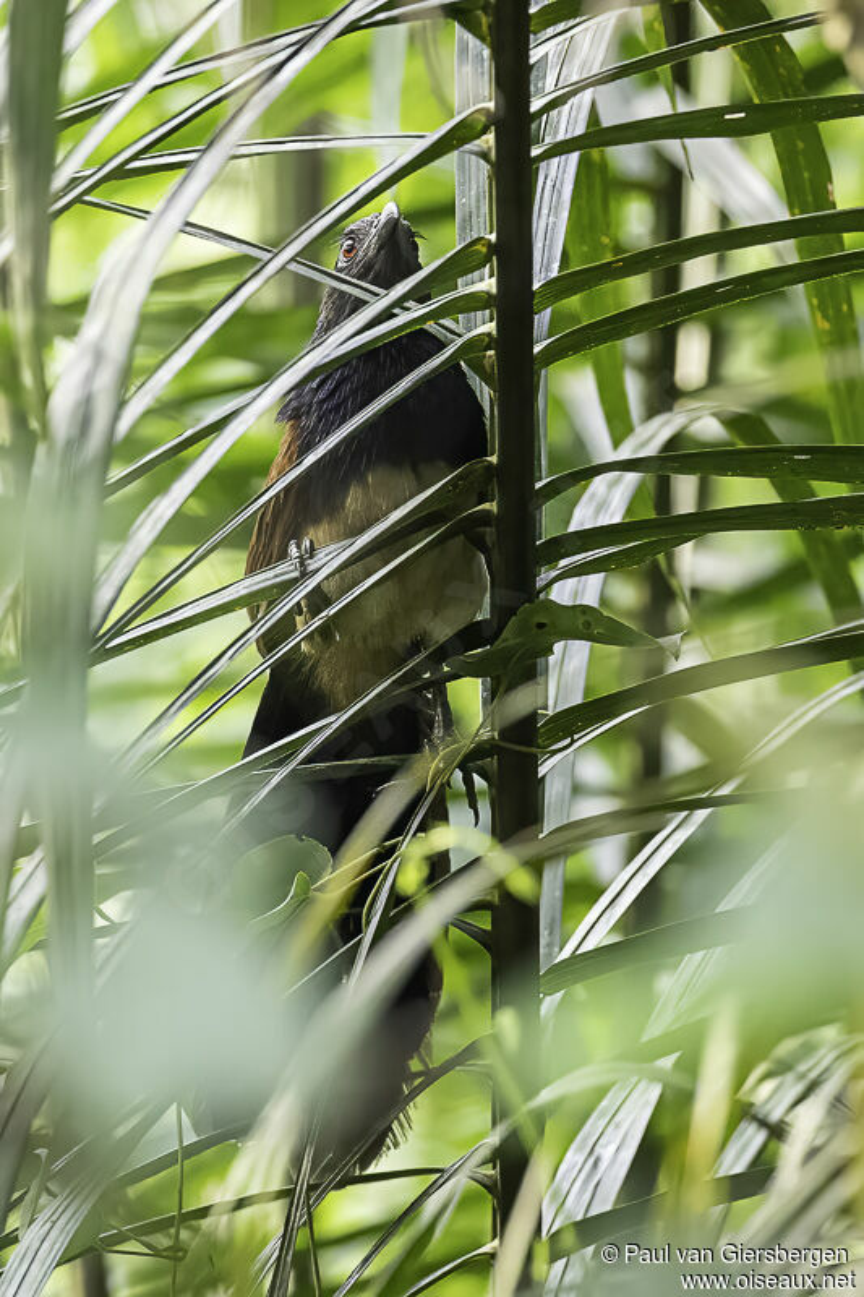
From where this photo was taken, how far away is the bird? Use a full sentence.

Along the camera's viewing axis, the bird is 33.4 inches out.

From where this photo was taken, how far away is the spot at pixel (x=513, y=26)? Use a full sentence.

Along the camera's viewing axis, the spot at pixel (x=513, y=26) is 20.1 inches out.

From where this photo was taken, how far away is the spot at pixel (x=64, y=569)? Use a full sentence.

Along the camera's viewing axis, the spot at pixel (x=64, y=569) is 15.9 inches out.

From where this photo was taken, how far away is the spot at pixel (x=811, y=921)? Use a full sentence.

Along the camera's viewing axis, the spot at pixel (x=811, y=921) is 15.8 inches out.

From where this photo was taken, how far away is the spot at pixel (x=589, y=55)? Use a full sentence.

Along the camera's viewing axis, the spot at pixel (x=589, y=55) is 22.9 inches out.

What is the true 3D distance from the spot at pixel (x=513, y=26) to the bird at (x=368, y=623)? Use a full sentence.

Measured in 3D, the distance from the spot at pixel (x=513, y=26) to the bird at (x=368, y=623) is 14.9 inches.

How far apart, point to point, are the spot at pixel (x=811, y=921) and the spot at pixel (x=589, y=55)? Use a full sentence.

The distance from the spot at pixel (x=811, y=921) to the spot at pixel (x=589, y=55) is 12.0 inches.

